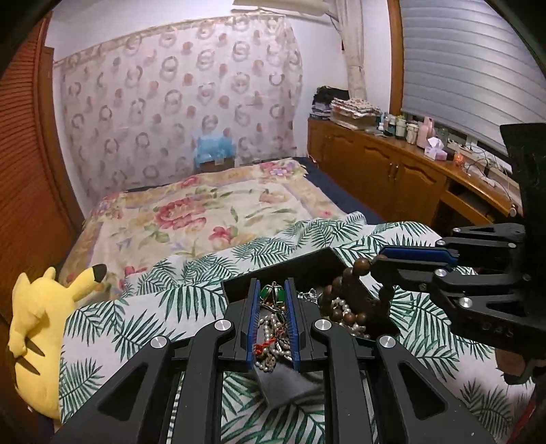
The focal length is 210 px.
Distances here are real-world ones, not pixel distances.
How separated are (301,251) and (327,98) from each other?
1.723 metres

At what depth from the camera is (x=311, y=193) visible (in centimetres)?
106.2

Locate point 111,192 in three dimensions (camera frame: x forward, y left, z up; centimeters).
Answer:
(157.5, 156.6, 39.1)

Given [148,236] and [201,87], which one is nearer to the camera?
[148,236]

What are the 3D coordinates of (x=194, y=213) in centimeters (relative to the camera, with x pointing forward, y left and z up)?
(93.0, 36.7, 8.7)

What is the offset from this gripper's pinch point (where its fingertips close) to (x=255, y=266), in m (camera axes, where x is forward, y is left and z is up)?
(0.507, 0.053, -0.069)

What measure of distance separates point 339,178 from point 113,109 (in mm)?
2147

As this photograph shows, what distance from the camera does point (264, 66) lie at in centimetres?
147.3

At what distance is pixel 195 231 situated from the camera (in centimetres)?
82.4

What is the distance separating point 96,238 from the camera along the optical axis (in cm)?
71.9

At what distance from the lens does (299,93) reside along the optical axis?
68.46 inches

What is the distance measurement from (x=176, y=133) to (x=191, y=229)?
49.62 inches

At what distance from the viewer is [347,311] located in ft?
0.683

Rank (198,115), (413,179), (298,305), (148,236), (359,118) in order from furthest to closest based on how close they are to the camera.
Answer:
(198,115)
(359,118)
(413,179)
(148,236)
(298,305)

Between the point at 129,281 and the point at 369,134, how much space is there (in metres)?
1.684

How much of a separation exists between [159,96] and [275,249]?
1675mm

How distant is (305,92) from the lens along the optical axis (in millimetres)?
1772

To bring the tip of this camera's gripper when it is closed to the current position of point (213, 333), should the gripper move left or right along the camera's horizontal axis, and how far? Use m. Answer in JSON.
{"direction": "left", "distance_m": 0.023}

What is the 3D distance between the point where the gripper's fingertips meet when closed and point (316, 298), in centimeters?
12.2

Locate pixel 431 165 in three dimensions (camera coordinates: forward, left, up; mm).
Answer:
(912, -918, 386)

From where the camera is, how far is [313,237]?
2.024ft

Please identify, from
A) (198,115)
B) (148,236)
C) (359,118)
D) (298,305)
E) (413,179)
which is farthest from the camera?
(198,115)

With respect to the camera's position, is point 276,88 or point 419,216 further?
point 276,88

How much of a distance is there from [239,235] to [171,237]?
284 millimetres

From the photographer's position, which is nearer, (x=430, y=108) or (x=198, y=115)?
(x=430, y=108)

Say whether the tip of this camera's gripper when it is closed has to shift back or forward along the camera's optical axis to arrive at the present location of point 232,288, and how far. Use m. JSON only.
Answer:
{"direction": "forward", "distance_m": 0.072}

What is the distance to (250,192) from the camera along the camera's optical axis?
1.076m
